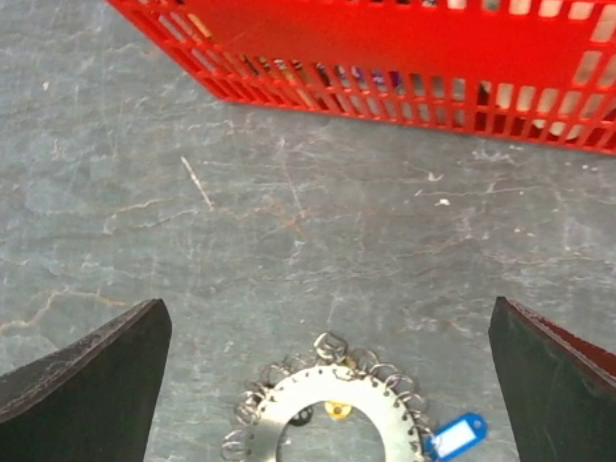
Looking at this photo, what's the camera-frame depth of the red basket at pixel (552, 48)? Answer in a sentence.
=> Looking through the camera, the red basket at pixel (552, 48) is about 33.4 cm away.
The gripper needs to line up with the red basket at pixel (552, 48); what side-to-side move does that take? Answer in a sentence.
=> The left-right offset of the red basket at pixel (552, 48) with respect to the end effector is 13.0 cm to the right.
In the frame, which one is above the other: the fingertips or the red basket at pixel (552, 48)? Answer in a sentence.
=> The red basket at pixel (552, 48) appears above the fingertips in the frame.
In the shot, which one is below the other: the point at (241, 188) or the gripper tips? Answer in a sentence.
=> The gripper tips appear below the point at (241, 188) in the shot.
